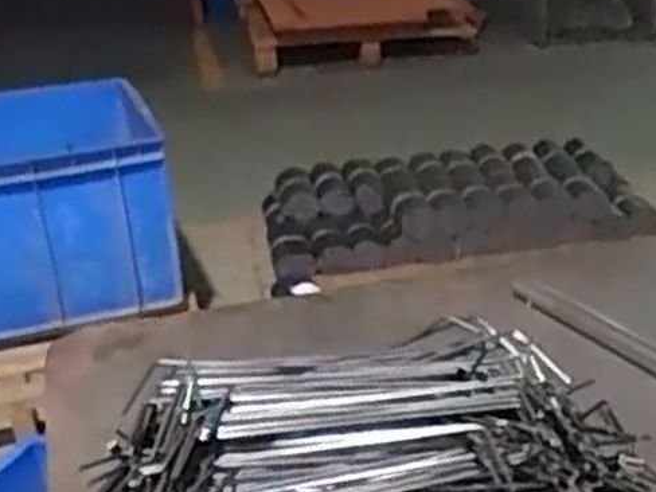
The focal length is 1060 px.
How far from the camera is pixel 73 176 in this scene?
211.9 cm

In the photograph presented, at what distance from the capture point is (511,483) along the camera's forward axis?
0.559 metres

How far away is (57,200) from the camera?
2.110m

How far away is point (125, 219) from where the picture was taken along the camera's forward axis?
2.140 meters

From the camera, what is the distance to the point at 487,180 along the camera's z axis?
2664 millimetres

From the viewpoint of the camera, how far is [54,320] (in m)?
2.082

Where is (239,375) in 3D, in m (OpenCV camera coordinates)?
(-0.054, 0.081, 0.660)

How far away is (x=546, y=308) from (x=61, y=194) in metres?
1.477

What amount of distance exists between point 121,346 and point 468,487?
351mm

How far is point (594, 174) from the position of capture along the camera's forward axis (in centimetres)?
253.3

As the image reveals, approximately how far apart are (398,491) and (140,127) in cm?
178.8

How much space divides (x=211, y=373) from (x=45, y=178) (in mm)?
1519

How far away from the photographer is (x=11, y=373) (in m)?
2.068

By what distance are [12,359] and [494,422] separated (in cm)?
163.5

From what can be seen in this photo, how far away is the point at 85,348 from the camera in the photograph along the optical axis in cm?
81.2

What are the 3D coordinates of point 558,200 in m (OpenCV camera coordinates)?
(0.564, -0.109, 2.553)

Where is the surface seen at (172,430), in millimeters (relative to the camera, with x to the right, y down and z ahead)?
(-90, 109, 626)
